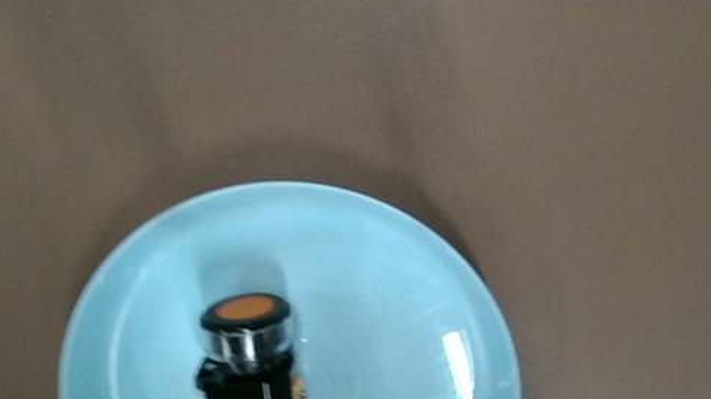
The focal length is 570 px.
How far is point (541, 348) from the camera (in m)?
0.249
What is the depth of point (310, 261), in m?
0.235
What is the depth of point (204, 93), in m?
0.223
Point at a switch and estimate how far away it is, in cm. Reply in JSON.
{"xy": [251, 373], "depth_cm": 21.8}
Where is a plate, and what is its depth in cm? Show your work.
Pixel: (477, 336)
Edge pixels: (59, 376), (519, 376)
Size in the image = 519 − 59 = 460 px
True size ≈ 18.4 cm
Distance = focal length × true size / size in the image = 570 × 18.4 / 460 = 22.8 cm
